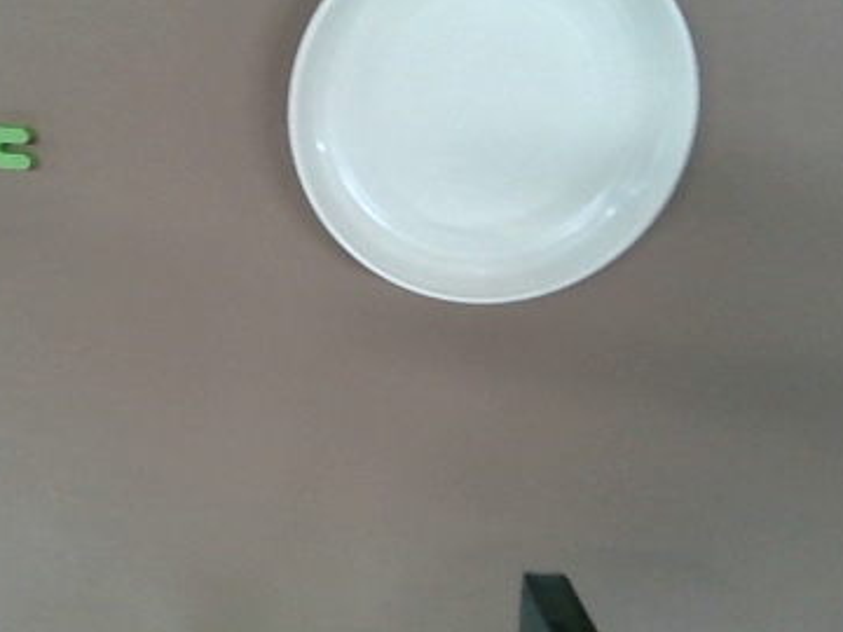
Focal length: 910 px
Q: how much do we translate the arm in the plane perpendicular to the gripper's axis to target the beige plate at x=497, y=101
(A) right by 4 inches, up by 4 inches (B) left by 4 inches, up by 4 inches (C) right by 4 inches, down by 4 inches (D) left by 4 inches, down by 4 inches
A: A
